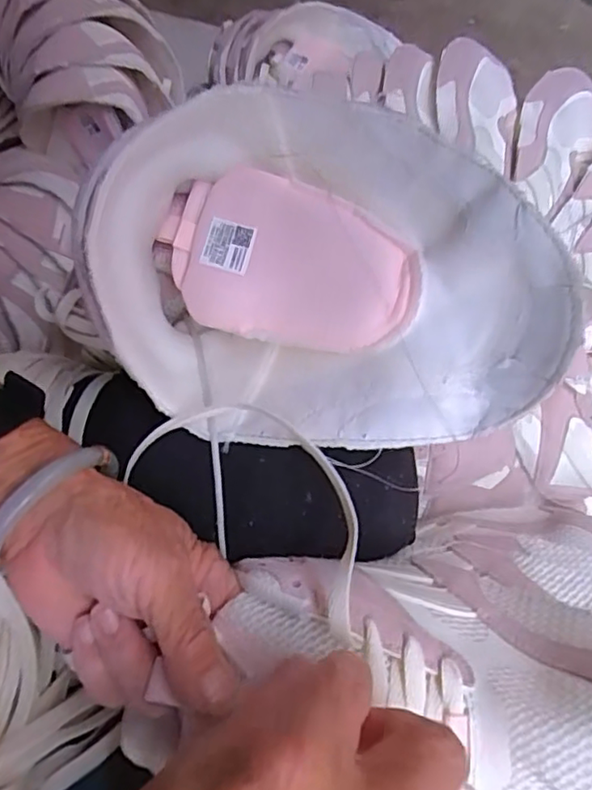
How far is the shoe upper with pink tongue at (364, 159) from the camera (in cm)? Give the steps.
Edge pixels: (83, 283), (582, 283)
Actual size ≈ 24.1 cm
Apparent size = 582 - 83 = 499 px
Focal length ≈ 600 px
Depth = focal length * actual size / apparent size = 600 * 24.1 / 499 = 29.0 cm
